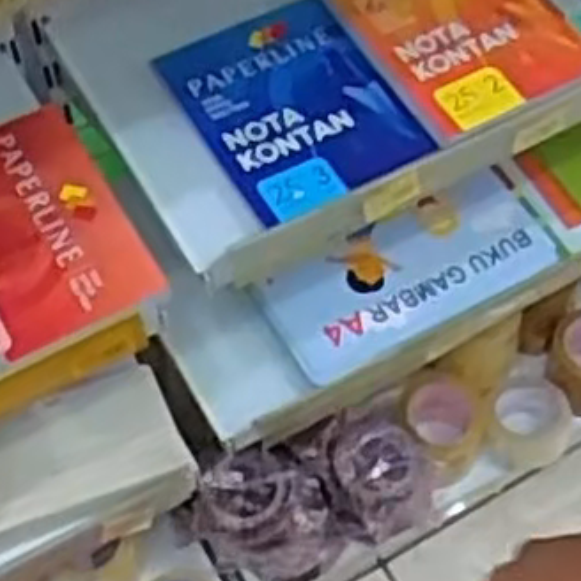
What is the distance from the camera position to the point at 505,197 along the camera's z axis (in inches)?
49.63

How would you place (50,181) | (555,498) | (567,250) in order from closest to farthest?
(50,181) < (567,250) < (555,498)

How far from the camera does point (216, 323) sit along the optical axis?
47.65 inches

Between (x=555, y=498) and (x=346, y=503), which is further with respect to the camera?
(x=555, y=498)

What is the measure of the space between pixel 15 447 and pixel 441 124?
1.564 ft

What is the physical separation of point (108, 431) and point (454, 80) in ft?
1.47

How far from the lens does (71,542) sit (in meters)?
1.08

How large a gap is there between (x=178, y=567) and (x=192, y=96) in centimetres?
62.2

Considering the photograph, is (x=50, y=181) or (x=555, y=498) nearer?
(x=50, y=181)

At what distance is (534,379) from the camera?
1497 mm

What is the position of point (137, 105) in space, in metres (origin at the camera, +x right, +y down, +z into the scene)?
(-0.124, -0.150, 0.987)

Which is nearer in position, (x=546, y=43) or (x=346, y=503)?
(x=546, y=43)

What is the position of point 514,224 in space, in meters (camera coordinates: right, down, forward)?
(0.231, -0.068, 1.245)

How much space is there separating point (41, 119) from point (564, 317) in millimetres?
762

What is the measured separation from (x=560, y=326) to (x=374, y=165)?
2.037ft

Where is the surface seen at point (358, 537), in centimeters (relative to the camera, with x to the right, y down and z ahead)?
(7.7, 27.8, 139.0)

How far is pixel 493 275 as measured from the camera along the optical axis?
1212 millimetres

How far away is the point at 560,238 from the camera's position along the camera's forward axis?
124.8cm

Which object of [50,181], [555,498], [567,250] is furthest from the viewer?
[555,498]

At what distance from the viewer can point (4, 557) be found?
106.6 cm

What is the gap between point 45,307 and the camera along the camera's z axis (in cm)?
87.2

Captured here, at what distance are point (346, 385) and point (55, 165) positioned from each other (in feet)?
1.23

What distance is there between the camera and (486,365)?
145.1 centimetres
